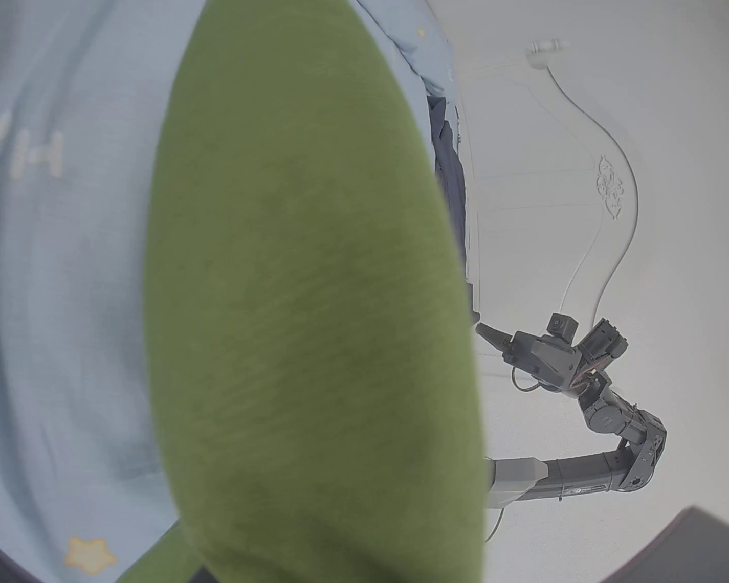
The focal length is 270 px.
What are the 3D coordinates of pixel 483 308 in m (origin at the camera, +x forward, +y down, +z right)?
(0.974, 0.058, 0.449)

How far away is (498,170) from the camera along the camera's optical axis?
0.95 m

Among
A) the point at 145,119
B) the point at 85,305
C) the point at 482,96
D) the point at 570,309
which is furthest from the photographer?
the point at 482,96

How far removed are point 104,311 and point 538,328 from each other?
1.08 m

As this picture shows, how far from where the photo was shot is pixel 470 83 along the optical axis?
0.99m

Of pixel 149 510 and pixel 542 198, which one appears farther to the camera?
pixel 542 198

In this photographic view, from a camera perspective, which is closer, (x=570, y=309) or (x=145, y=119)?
(x=145, y=119)

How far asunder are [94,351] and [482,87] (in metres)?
1.44

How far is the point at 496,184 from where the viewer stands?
95.2cm

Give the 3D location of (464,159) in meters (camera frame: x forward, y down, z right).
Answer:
(1.018, -0.540, 0.418)

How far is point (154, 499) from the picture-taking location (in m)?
0.11

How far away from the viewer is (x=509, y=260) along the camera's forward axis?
929 millimetres

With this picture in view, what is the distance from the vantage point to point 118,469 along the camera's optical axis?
9.6 cm

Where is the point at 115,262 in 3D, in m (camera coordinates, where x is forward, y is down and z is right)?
(0.109, -0.019, -0.137)

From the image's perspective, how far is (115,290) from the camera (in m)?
0.11

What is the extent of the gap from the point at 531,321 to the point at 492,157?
2.084 ft

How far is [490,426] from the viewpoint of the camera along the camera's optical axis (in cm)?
92.1

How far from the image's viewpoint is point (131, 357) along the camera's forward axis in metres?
0.11

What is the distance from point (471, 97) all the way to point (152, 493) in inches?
57.25

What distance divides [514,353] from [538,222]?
2.478 ft

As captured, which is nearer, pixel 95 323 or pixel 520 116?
pixel 95 323

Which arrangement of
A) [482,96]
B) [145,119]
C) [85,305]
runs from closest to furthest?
[85,305] → [145,119] → [482,96]

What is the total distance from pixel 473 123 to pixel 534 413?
1.16 m
